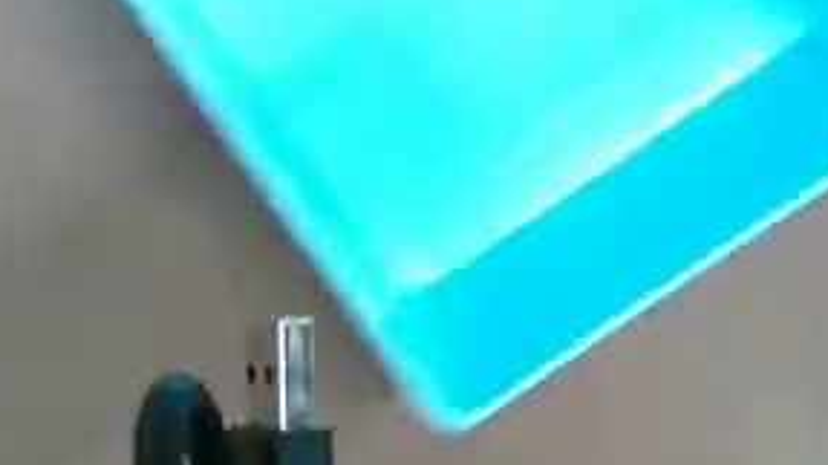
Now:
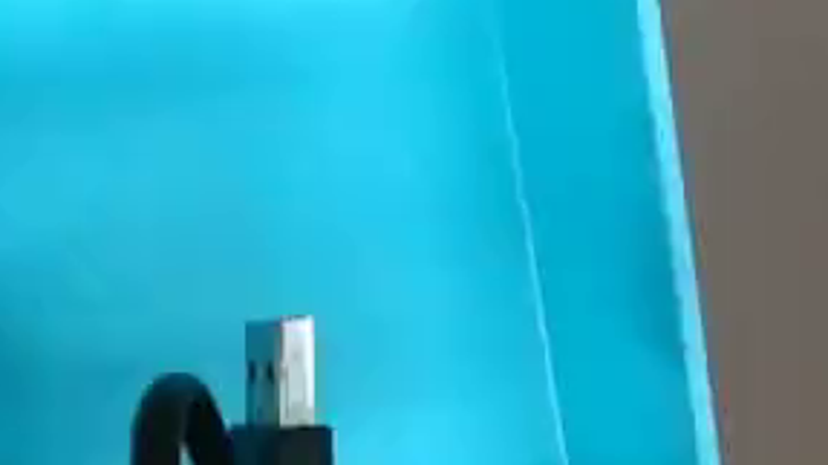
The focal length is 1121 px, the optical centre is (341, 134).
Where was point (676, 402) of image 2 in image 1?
out of view
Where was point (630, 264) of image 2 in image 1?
out of view
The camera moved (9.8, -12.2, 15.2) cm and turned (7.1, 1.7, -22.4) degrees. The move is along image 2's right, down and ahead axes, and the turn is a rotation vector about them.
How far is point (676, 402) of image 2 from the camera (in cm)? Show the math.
In image 1: out of view, so can't triangulate
Depth: about 22.7 cm
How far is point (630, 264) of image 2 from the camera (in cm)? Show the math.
In image 1: out of view, so can't triangulate
Depth: about 23.8 cm
